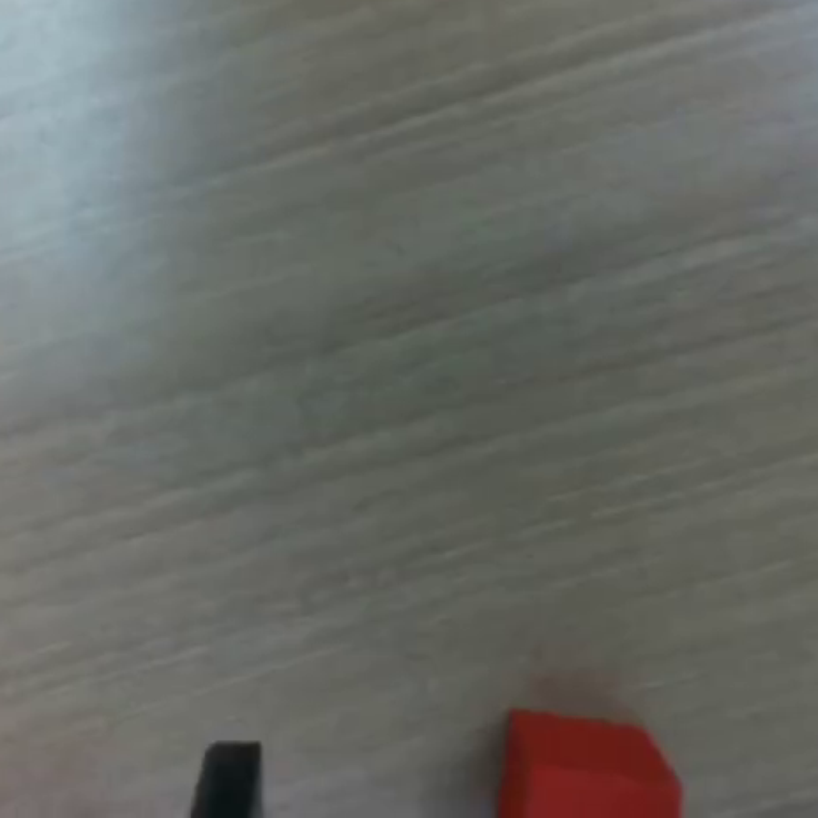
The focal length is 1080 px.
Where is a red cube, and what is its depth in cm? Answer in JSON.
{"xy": [571, 765], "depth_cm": 18.1}
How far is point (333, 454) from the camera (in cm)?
20.2
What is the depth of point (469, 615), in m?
0.204
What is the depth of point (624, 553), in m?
0.201
